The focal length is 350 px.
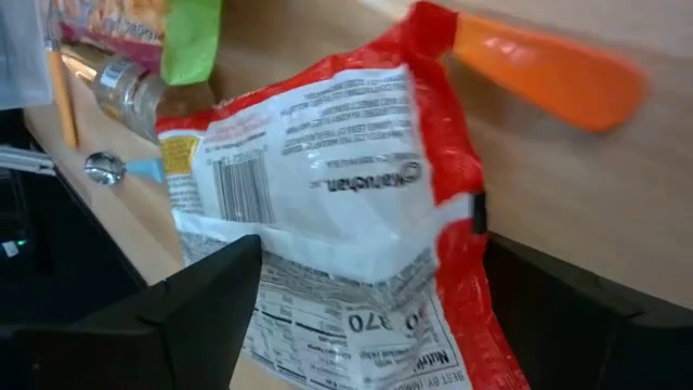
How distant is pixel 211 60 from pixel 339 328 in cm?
9.0

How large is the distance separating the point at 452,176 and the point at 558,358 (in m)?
0.045

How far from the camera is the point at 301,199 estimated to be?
92mm

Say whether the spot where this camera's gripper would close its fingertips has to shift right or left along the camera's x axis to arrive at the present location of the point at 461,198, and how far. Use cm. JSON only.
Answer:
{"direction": "right", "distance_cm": 1.8}

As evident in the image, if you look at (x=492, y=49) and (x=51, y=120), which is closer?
(x=492, y=49)

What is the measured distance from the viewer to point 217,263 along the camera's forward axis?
0.271ft

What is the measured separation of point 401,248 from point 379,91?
0.036 metres

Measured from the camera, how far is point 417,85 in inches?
3.18

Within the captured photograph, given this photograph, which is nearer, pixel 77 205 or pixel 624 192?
pixel 624 192

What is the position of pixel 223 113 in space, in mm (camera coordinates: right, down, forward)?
(-39, -25, 113)

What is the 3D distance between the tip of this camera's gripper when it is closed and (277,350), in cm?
4.9

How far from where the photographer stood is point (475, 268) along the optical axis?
3.70 inches

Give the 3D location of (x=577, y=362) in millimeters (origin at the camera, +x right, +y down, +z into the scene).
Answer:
(46, 34, 69)

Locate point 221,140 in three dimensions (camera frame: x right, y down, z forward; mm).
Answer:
(-39, -17, 112)

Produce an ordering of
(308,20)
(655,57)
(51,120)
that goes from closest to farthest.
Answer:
1. (655,57)
2. (308,20)
3. (51,120)

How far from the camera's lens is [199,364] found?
0.229 ft

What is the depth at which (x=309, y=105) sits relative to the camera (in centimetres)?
8.9

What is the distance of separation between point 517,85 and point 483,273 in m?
0.050

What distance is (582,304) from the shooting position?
2.64 inches

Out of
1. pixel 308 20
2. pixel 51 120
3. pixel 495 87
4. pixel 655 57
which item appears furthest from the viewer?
pixel 51 120

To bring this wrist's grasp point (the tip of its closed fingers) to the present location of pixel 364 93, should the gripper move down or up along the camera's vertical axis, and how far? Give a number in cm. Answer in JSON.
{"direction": "up", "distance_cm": 4.1}

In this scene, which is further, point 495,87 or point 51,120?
point 51,120

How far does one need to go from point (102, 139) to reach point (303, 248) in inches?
11.67

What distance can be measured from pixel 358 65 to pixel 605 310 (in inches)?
2.74

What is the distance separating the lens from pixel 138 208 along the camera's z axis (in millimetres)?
291

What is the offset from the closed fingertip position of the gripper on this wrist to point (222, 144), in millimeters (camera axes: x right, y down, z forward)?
(-49, -34, 3)

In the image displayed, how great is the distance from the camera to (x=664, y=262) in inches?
3.21
